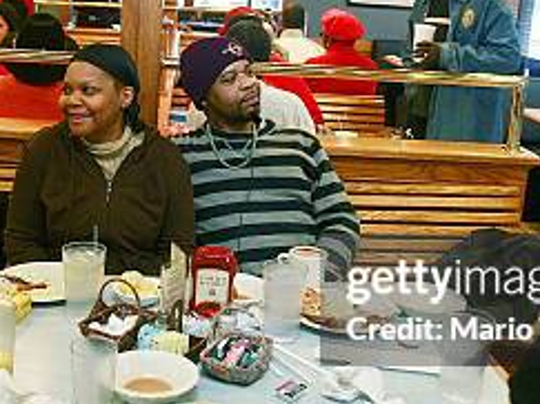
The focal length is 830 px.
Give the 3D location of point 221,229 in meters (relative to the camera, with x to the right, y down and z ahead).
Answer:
(-0.14, 0.08, 2.39)

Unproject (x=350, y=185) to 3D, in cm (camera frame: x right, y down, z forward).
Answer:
(30, -7, 320)

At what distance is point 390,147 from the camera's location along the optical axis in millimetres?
3188

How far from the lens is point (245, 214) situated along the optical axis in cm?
239

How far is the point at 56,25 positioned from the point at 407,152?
1.63 m

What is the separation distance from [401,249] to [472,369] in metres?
1.73

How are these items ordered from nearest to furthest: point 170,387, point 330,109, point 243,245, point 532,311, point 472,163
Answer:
point 532,311, point 170,387, point 243,245, point 472,163, point 330,109

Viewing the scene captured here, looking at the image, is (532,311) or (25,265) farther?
(25,265)

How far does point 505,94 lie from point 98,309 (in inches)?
119

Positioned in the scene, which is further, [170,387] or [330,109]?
[330,109]

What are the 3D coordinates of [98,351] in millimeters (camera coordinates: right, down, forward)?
(-285, 248, 1370)

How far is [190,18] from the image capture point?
11.2 meters

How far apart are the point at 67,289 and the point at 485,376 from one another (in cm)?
88

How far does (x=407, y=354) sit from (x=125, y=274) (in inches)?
27.7

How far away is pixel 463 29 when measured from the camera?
4.13 meters

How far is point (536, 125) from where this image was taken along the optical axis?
5.93 m

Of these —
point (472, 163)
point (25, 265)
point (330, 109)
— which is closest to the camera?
point (25, 265)

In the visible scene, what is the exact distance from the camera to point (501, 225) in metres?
3.31

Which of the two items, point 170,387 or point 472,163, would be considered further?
point 472,163

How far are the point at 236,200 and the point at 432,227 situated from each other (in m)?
1.14

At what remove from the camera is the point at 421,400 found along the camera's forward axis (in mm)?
1522

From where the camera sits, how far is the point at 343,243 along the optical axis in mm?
2409

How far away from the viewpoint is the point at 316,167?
2.49 meters
